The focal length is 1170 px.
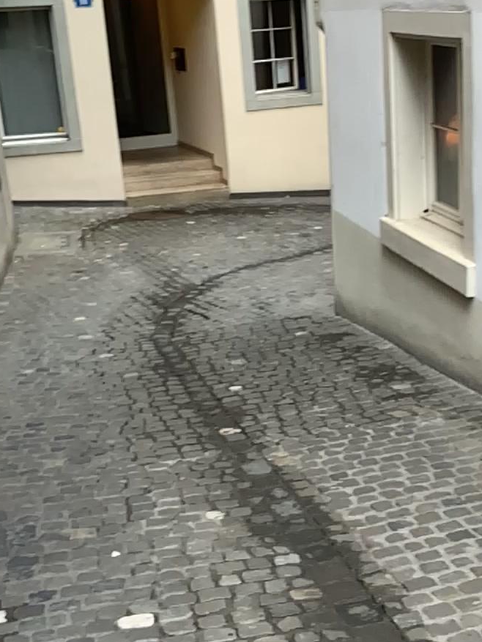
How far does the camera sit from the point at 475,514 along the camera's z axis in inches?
163

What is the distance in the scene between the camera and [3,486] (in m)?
4.83

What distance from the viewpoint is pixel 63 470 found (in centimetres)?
499

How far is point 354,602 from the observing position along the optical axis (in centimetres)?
356

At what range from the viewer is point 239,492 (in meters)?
4.60
